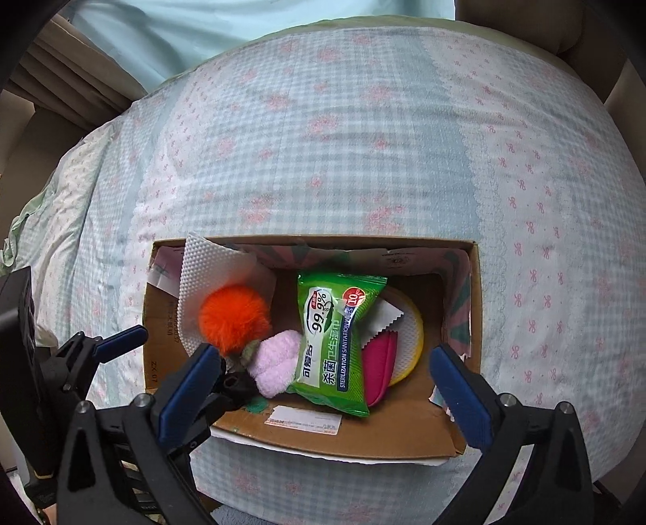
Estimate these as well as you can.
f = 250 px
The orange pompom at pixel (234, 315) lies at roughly 0.210 m from the camera.
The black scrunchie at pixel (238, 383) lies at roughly 0.221 m from the camera.
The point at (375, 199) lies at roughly 0.283 m from the camera.
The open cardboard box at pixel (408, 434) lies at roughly 0.169 m from the camera.
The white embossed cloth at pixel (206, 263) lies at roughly 0.207 m from the camera.
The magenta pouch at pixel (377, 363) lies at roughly 0.201 m from the camera.
